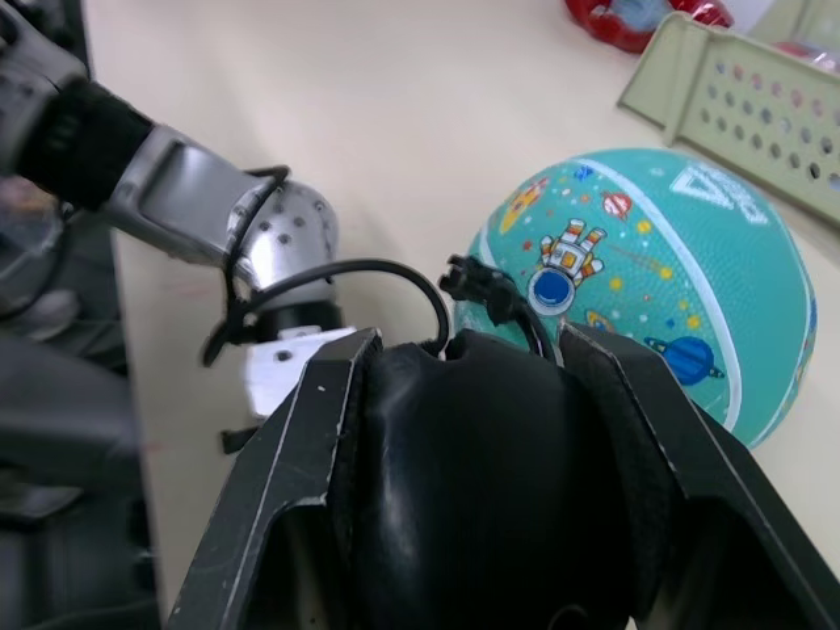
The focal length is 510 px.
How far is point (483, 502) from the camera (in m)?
0.066
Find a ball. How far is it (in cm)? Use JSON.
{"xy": [649, 246], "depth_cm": 20.7}
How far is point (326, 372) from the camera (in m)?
0.077
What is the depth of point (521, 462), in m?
0.069
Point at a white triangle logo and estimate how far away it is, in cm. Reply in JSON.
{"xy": [692, 183], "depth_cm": 22.2}
